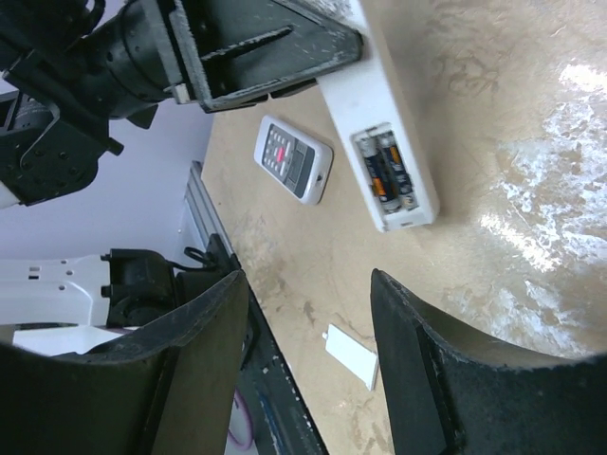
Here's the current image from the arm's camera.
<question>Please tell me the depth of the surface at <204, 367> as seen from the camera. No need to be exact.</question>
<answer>4 in from the camera.</answer>
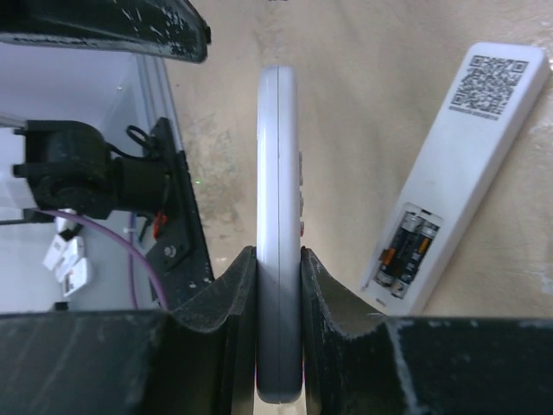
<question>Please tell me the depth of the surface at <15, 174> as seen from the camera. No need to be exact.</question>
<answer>12 in from the camera.</answer>
